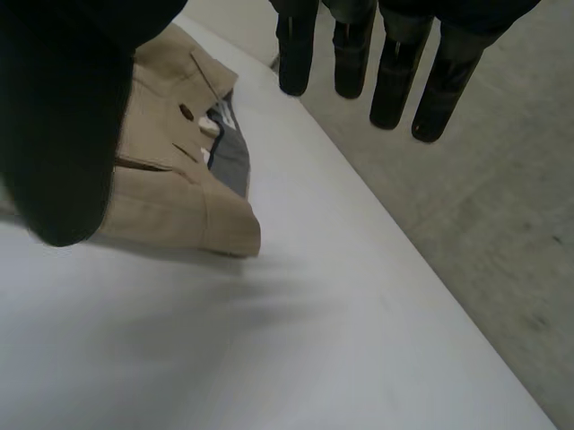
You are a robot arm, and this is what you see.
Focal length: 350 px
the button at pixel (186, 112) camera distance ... 347 millimetres
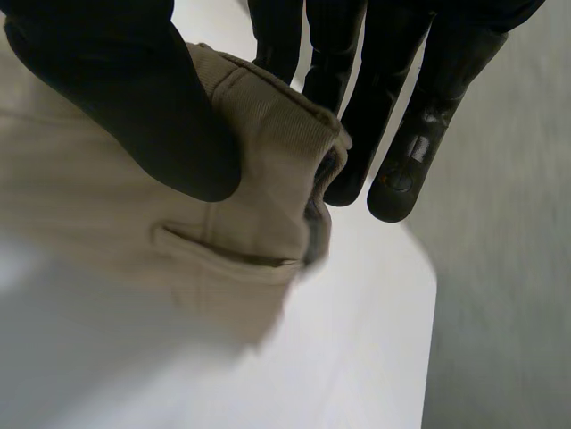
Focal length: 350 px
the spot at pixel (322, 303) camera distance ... 403 millimetres
